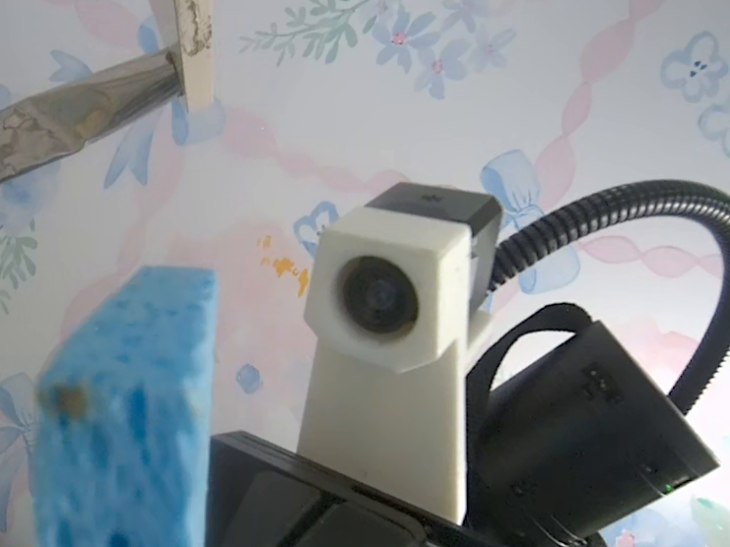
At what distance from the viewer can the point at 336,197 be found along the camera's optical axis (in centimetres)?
76.3

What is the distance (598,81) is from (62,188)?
0.573m

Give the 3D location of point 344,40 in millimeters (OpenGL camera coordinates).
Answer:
(-33, 231, -778)

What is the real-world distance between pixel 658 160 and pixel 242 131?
1.390 feet

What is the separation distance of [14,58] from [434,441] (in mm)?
710

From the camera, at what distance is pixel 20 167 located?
342mm

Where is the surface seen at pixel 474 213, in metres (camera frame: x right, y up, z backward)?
(0.023, 0.012, -0.176)

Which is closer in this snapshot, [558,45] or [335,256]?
[335,256]

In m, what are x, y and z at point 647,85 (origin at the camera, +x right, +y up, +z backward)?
(0.263, 0.171, -0.832)

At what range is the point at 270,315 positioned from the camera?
74.0 centimetres

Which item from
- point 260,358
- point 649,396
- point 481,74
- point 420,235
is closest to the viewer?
point 420,235

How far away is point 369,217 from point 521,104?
26.10 inches

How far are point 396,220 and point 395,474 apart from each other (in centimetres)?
7.0

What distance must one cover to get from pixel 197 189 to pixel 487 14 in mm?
344

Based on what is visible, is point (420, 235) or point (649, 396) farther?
point (649, 396)

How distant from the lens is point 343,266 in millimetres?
175

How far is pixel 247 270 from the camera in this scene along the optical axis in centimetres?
73.8

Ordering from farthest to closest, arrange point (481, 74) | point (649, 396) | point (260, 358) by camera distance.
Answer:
point (481, 74)
point (260, 358)
point (649, 396)

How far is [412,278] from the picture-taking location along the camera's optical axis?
16.6 cm

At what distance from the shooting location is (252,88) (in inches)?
29.72

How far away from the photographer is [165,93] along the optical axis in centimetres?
36.0

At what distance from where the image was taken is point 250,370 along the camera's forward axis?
73.2 cm

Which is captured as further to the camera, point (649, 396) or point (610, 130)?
point (610, 130)
